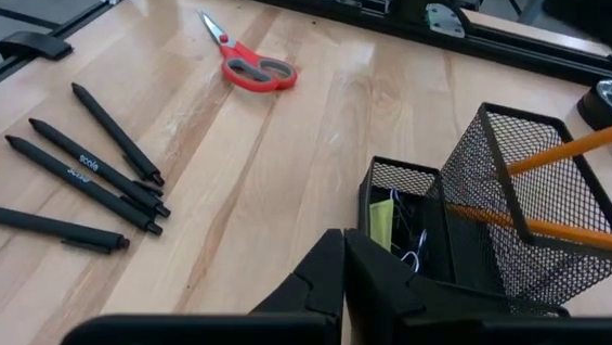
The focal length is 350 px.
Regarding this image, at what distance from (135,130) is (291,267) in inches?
6.77

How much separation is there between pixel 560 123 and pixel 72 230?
0.303 m

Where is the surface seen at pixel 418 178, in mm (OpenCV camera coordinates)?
(86, 5, 268)

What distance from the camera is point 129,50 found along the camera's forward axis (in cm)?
36.2

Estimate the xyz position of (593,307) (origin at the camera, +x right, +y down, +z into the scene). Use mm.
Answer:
(206, 97, 245)

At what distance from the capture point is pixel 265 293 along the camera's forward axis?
0.213m

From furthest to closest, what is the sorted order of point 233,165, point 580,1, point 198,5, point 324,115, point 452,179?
point 198,5
point 324,115
point 233,165
point 452,179
point 580,1

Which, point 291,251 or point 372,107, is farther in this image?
point 372,107

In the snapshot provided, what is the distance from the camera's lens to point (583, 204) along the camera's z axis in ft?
0.595

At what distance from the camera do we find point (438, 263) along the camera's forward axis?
0.225 m

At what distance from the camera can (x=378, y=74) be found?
0.415m

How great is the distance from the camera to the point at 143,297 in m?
0.199

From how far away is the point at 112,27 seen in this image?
386mm

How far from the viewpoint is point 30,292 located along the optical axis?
191 mm

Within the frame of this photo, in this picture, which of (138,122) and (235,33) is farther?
(235,33)

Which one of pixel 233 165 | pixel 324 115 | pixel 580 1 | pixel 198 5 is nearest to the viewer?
pixel 580 1

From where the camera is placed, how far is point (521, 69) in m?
0.490

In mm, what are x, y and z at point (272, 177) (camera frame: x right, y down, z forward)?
(-27, 4, 278)

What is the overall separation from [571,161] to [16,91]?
412 millimetres

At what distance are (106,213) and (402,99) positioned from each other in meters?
0.304

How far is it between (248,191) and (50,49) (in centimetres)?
24.7

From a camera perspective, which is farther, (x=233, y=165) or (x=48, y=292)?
(x=233, y=165)

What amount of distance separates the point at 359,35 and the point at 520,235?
38.2cm
